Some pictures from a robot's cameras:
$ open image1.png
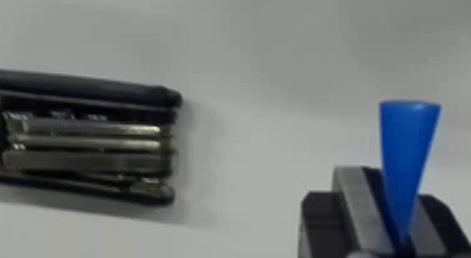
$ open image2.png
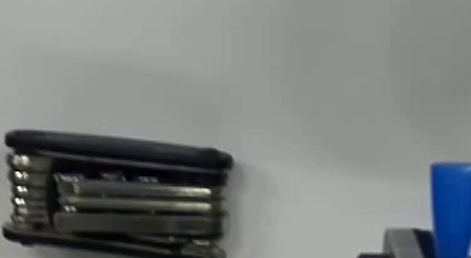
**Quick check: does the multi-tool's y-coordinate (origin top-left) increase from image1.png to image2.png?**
yes

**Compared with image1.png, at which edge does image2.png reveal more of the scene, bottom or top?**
top

